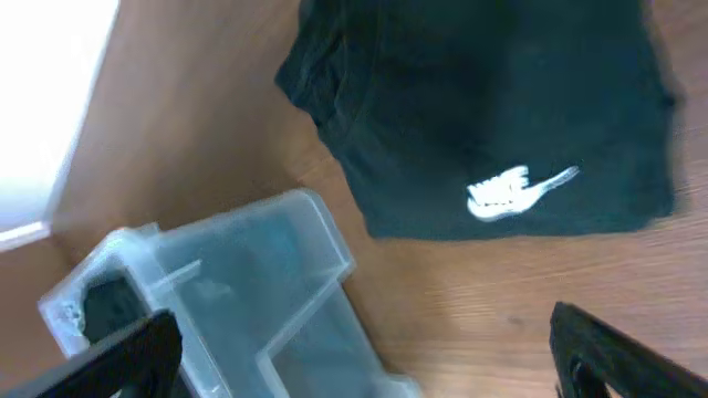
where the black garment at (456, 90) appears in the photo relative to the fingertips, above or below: above
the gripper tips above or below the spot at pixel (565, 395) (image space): above
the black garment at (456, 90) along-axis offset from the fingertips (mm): 79
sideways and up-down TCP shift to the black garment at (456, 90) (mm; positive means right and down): [+43, -50]
